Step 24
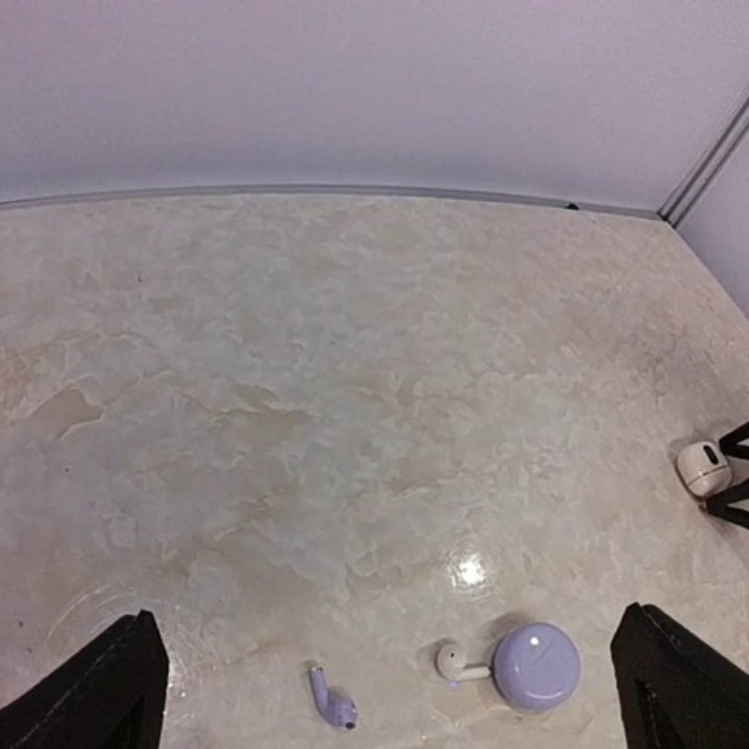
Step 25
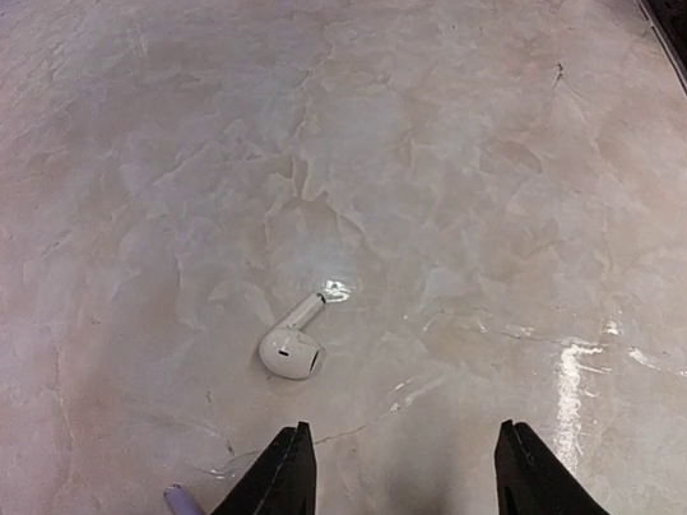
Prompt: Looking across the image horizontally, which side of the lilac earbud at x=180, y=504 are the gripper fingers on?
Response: right

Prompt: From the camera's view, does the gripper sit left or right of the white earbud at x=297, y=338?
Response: right

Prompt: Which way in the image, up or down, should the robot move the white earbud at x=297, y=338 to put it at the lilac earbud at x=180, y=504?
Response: down

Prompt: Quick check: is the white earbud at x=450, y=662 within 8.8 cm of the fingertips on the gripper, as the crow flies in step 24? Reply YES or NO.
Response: NO

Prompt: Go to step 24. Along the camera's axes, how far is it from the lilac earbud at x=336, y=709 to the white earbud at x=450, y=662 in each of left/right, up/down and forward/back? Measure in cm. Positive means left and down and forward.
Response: -5.5, -0.6, 3.5

